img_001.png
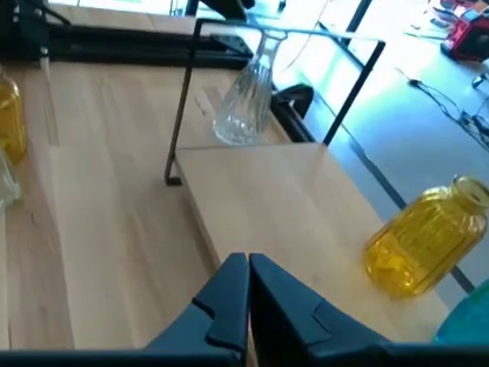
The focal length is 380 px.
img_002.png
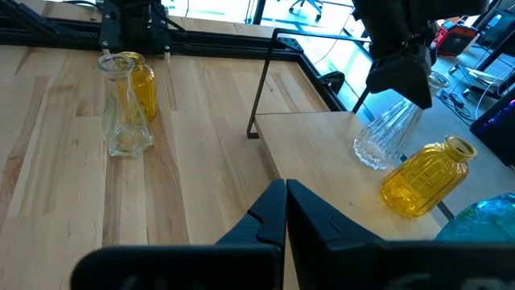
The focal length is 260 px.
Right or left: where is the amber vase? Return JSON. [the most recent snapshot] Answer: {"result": "right"}
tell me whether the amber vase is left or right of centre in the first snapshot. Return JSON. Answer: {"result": "right"}
